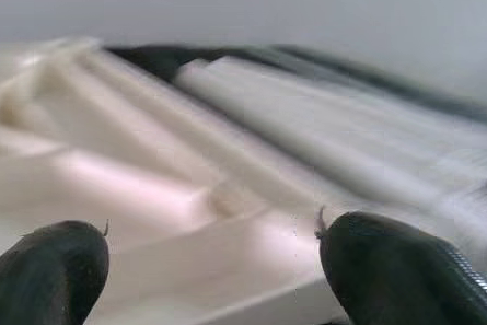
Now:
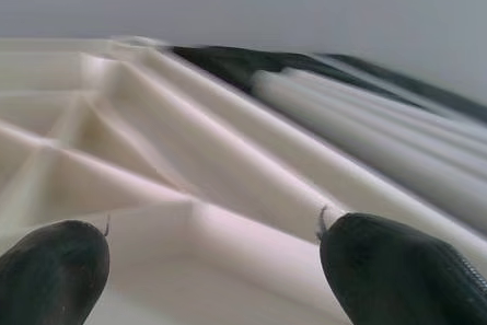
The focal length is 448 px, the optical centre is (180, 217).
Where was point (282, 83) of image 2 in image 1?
[199, 71]
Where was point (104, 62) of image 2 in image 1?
[33, 63]
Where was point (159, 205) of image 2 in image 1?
[36, 154]
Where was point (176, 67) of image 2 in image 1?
[100, 60]
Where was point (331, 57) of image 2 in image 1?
[267, 52]
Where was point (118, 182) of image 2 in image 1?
[7, 140]
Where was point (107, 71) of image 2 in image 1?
[37, 66]
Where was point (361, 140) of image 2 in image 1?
[249, 111]
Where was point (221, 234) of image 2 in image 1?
[83, 173]
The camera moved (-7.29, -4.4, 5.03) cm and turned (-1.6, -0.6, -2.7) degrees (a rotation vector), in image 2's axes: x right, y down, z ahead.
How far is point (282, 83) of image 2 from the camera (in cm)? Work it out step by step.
Same point in image 1: (199, 71)
Lens distortion: small
Corrected for the turn = (199, 71) rotated by (1.6, 0.6, 2.7) degrees = (211, 58)
Shift in x = 211 - 282 = -71 px
Pixels from centre = 211 - 180 = 31 px
Depth = (focal length × move right - pixels from centre × move ahead) / shift = (448 × (-7.29) - 31 × 5.03) / (-71) = (-3265.92 - 155.93) / (-71) = -3421.85 / (-71) = 48.2 cm
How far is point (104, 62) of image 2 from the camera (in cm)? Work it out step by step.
Same point in image 1: (33, 63)
Lens distortion: small
Corrected for the turn = (33, 63) rotated by (1.6, 0.6, 2.7) degrees = (44, 43)
Shift in x = 44 - 104 = -60 px
Pixels from centre = 44 - 180 = -136 px
Depth = (focal length × move right - pixels from centre × move ahead) / shift = (448 × (-7.29) - (-136) × 5.03) / (-60) = (-3265.92 - (-684.08)) / (-60) = -2581.84 / (-60) = 43.0 cm
